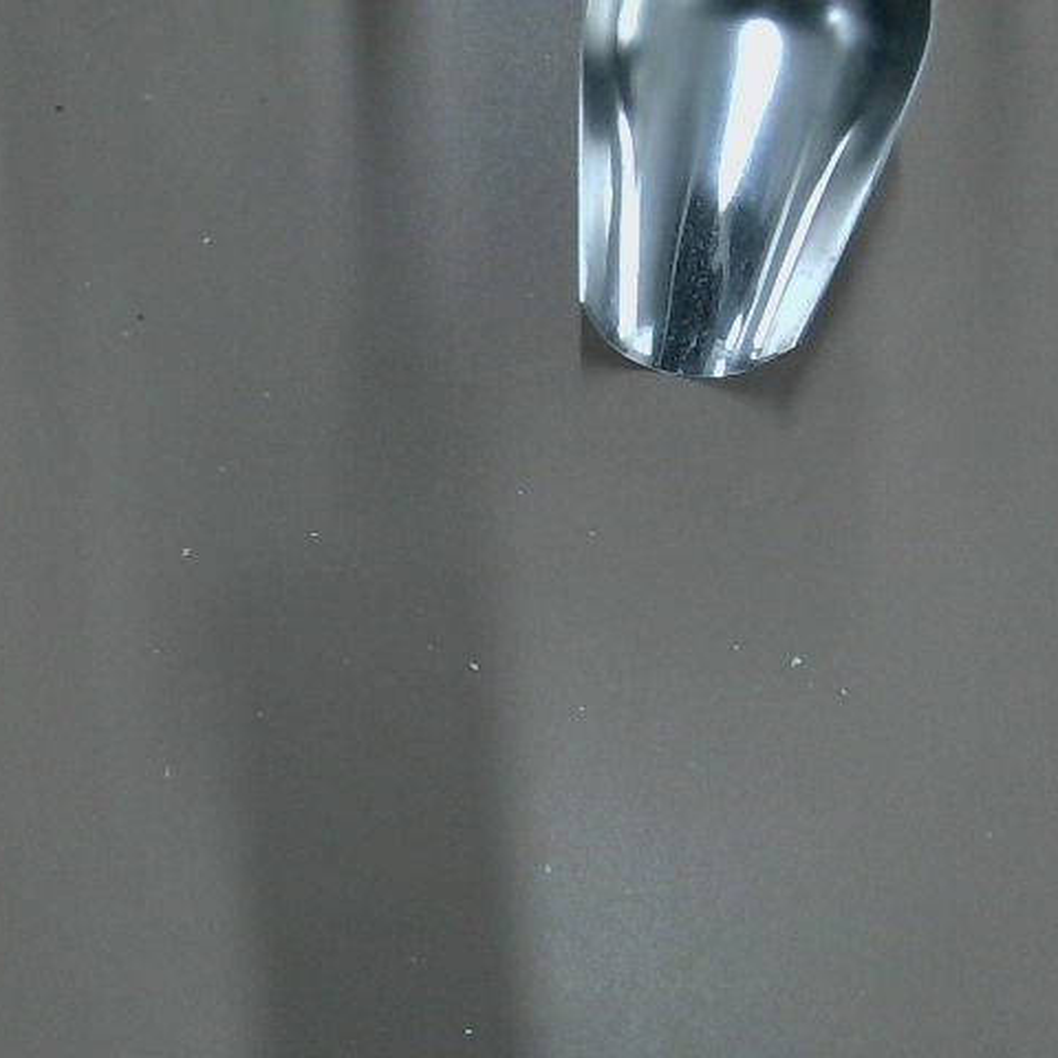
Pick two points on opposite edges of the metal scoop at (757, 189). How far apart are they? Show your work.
True span ≈ 8.6 cm
Opposite edges: (578, 189), (873, 189)
Span in pixels = 873 - 578 = 295 px
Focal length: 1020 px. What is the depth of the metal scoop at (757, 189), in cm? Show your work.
Distance from the camera = focal length × true span / span in pixels = 1020 × 8.6 / 295 = 29.7 cm
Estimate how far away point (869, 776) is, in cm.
32.2
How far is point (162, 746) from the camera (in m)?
0.340
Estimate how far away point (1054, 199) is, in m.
0.317
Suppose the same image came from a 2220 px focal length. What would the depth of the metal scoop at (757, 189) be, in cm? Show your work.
Distance from the camera = focal length × true span / span in pixels = 2220 × 8.6 / 295 = 64.7 cm
